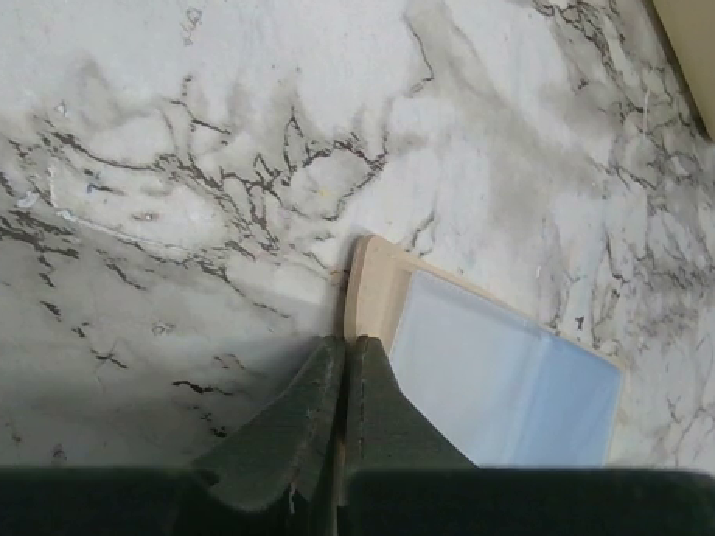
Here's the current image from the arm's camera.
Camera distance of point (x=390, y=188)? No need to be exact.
Point (x=390, y=188) sits about 16 centimetres away.

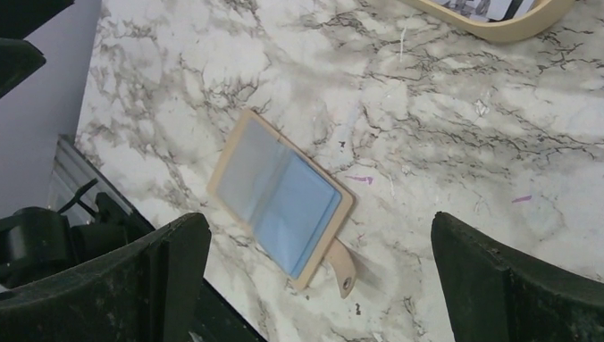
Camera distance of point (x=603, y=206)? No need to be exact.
Point (x=603, y=206) sits about 21 centimetres away.

